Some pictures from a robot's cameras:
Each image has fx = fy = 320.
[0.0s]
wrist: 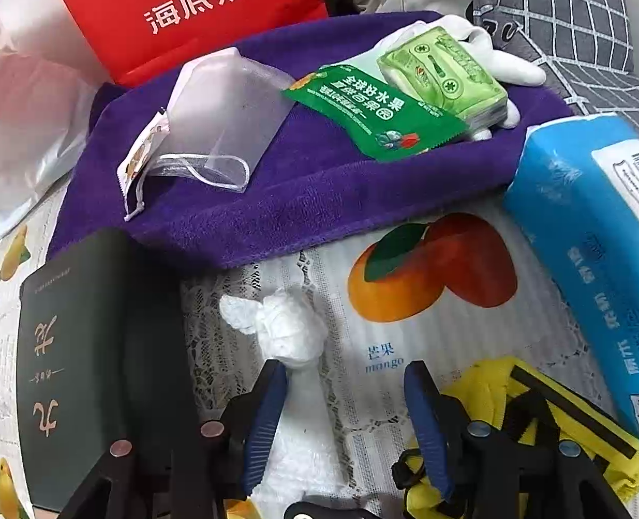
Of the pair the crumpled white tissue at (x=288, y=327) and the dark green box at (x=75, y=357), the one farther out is the crumpled white tissue.
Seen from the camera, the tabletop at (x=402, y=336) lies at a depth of 5.2 inches.
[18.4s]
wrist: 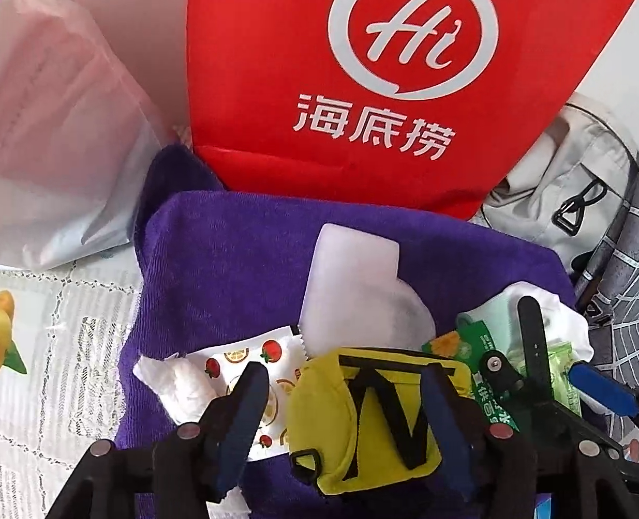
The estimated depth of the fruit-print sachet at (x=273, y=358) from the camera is 6.0 inches.
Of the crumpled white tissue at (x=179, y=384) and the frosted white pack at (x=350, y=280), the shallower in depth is the crumpled white tissue.
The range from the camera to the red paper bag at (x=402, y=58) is 5.3 inches.
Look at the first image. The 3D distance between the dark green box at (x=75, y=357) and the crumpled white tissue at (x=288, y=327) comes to 3.3 inches.
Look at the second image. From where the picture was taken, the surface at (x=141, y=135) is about 6.6 inches away.
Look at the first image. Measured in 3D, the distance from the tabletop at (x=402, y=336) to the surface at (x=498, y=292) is 2.0 inches.
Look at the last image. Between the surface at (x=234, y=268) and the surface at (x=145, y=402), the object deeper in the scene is the surface at (x=234, y=268).
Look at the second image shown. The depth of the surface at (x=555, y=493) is 2.0 inches.
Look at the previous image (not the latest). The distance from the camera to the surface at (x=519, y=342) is 4.7 inches.
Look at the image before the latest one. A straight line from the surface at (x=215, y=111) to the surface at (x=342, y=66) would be 3.7 inches long.
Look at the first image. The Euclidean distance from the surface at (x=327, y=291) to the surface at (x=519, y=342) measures 3.6 inches.
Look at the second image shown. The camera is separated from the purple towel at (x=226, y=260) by 7.2 inches.
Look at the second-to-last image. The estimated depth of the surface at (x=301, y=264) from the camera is 6.1 inches.
